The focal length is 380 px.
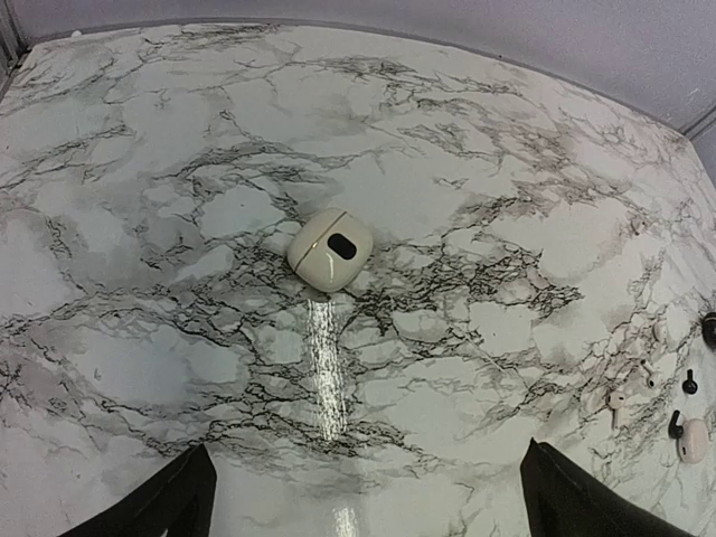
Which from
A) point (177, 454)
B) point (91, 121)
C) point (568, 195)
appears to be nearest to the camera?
point (177, 454)

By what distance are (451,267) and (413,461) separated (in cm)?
13.8

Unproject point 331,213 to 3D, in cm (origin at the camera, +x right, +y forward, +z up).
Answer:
(-2.2, 24.1, 4.0)

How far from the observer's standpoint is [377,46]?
1.171 ft

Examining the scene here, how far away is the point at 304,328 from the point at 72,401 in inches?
6.22

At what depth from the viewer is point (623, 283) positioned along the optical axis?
321mm

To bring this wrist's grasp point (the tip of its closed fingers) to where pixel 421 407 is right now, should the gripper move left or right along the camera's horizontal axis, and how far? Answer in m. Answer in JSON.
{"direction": "right", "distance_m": 0.035}

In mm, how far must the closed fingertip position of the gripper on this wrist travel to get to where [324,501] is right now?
129

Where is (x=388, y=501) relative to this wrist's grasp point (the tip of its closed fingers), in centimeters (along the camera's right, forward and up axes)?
(1.3, 10.8, -8.4)

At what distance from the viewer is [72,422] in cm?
16.8

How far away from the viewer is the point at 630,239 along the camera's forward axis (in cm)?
35.0

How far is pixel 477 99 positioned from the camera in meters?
0.363

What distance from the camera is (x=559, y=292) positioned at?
0.292 meters

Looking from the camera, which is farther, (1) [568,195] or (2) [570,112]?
(2) [570,112]

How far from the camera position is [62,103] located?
24.1 centimetres

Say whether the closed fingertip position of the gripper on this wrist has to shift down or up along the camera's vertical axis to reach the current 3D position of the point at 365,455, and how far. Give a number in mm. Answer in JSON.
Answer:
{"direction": "down", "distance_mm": 55}

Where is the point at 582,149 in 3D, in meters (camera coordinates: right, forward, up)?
(0.262, 0.387, 0.152)

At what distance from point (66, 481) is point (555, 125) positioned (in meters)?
0.558

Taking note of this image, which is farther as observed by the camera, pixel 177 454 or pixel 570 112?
pixel 570 112

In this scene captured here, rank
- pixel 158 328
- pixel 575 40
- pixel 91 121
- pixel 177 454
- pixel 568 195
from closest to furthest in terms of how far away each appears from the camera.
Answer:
pixel 177 454 → pixel 158 328 → pixel 91 121 → pixel 568 195 → pixel 575 40

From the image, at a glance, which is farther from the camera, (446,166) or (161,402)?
(446,166)

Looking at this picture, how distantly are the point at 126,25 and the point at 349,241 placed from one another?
0.376 meters

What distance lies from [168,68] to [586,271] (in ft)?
1.419

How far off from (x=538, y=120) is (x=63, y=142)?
481 mm

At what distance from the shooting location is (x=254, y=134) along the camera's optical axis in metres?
0.274

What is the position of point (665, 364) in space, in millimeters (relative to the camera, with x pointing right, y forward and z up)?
(313, 301, -92)

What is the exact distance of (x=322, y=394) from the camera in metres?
0.217
